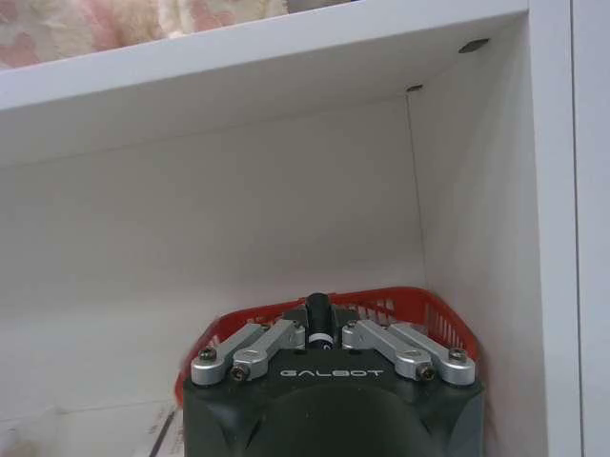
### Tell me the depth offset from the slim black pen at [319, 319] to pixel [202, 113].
Roughly 0.098 m.

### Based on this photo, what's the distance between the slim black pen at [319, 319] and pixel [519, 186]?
My estimate is 0.130 m.

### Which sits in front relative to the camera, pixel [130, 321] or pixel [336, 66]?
That would be pixel [336, 66].

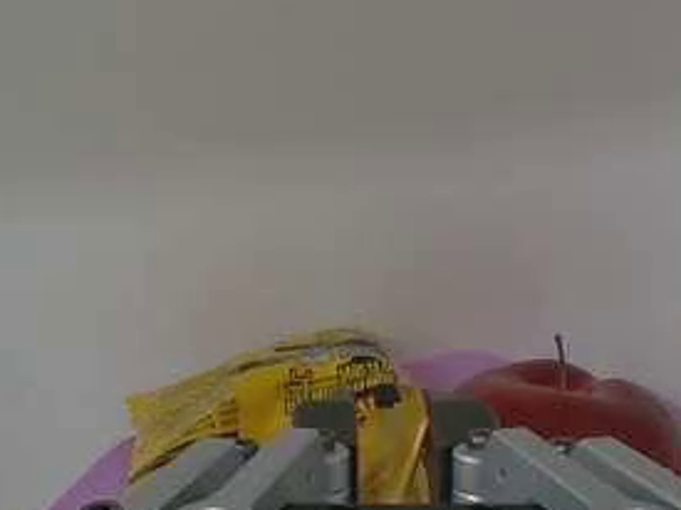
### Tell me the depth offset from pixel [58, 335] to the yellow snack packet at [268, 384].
Roughly -0.104 m.

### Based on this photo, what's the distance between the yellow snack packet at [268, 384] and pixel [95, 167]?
My estimate is 0.132 m.

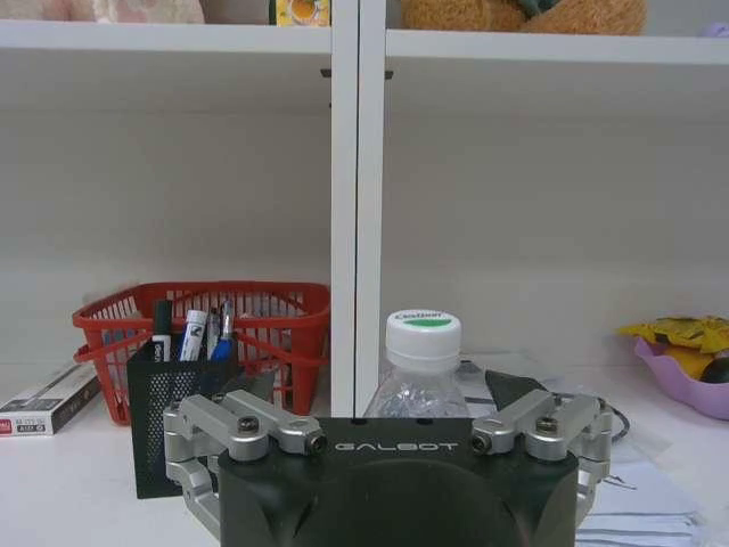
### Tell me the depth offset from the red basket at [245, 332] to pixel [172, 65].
Roughly -0.064 m.

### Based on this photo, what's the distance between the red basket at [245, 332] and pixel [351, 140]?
My estimate is 0.199 m.

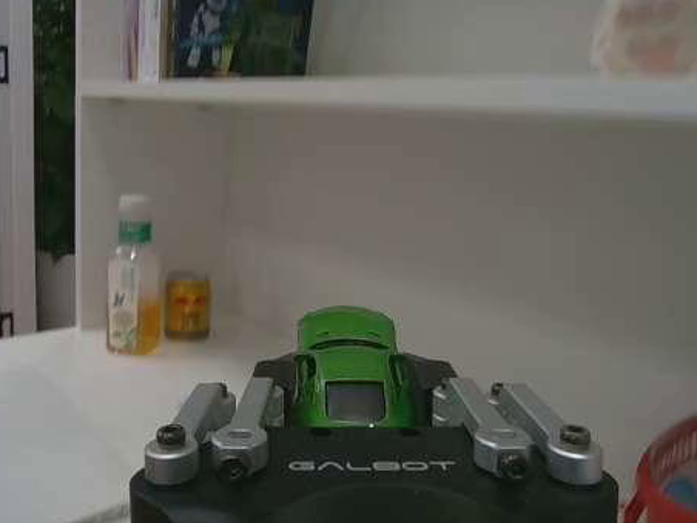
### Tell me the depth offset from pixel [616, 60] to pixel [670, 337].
Roughly 0.203 m.

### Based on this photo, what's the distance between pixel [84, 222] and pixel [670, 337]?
My estimate is 0.704 m.

